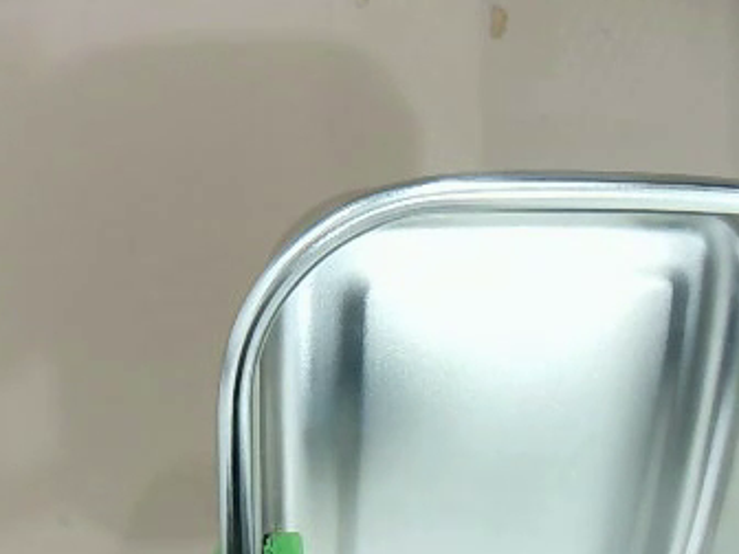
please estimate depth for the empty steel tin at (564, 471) 21.9 cm
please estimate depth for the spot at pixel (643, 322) 21.3 cm
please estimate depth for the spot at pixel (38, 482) 29.7 cm
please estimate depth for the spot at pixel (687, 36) 32.2 cm
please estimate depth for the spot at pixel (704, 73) 32.9 cm
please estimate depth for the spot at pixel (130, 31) 26.3 cm
